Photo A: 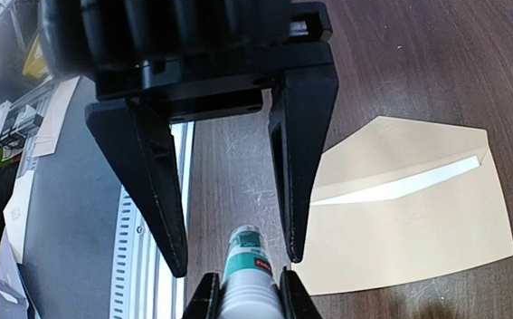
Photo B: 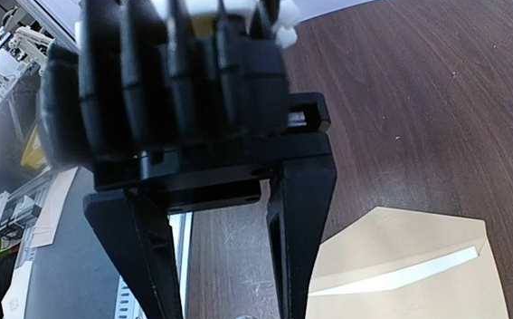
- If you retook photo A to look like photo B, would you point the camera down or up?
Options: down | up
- up
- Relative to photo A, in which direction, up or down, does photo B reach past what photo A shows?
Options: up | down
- up
